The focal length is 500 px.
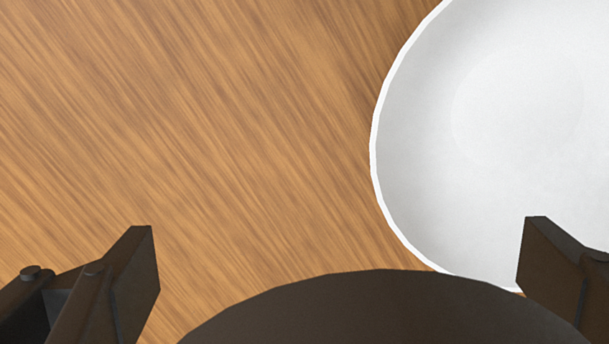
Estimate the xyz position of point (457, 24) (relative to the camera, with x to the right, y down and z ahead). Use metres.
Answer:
(0.082, -0.079, 0.267)

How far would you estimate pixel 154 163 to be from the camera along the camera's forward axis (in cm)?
32.2

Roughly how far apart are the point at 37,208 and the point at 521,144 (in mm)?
319

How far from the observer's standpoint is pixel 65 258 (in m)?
0.352

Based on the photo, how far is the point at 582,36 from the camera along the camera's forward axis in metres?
0.284

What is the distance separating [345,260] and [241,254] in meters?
0.074

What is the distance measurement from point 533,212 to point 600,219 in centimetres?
3.8

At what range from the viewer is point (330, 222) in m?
0.342

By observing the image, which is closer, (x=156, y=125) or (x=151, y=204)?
(x=156, y=125)

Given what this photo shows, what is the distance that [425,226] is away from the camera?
30.1cm

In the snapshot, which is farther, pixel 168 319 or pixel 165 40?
pixel 168 319

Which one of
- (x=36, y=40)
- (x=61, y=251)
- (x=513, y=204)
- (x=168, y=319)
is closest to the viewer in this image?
(x=36, y=40)

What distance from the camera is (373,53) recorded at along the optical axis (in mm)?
294

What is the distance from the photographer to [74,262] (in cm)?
35.3

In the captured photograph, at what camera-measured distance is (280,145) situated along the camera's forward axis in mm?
317

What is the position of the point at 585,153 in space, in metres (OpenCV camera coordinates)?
(0.177, -0.012, 0.314)

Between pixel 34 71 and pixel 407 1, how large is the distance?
22.2cm
